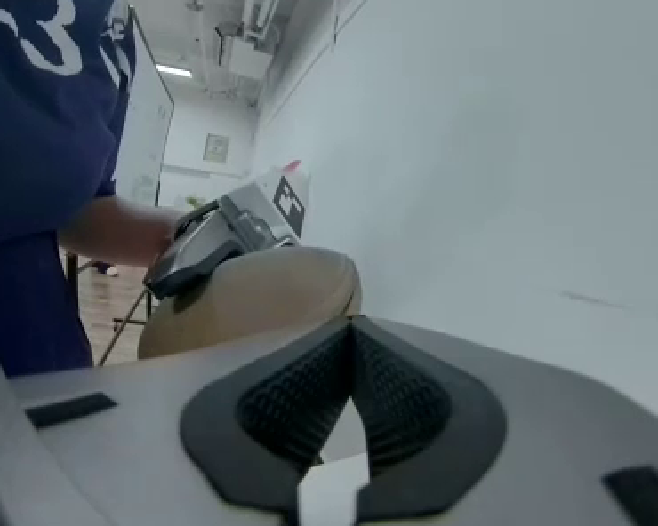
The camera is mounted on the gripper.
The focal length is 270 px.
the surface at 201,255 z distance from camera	146 mm
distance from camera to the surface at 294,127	2022 mm
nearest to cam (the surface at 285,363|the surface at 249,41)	the surface at 285,363
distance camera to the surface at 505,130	396 mm
